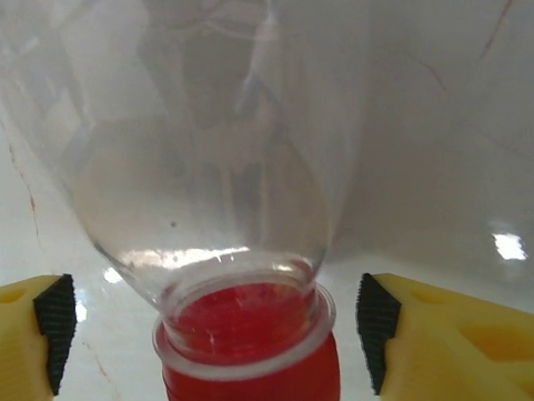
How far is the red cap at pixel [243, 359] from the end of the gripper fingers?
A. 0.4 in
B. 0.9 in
B
